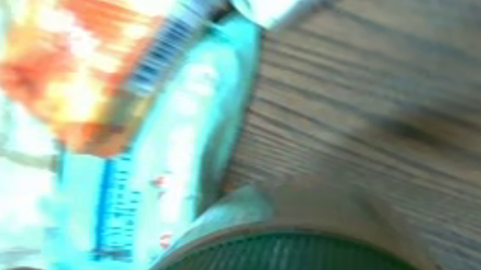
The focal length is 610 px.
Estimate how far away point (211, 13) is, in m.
0.209
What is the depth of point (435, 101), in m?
0.213
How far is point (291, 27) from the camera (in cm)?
22.4
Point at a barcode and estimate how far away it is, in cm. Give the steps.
Location: (174, 36)
Edge pixels: (135, 90), (185, 23)
Size in pixels = sqrt((185 - 135)^2 + (90 - 23)^2) = 84 px
Actual size: about 2.8 cm
Distance = focal length * actual size / size in pixels = 610 * 2.8 / 84 = 20.3 cm
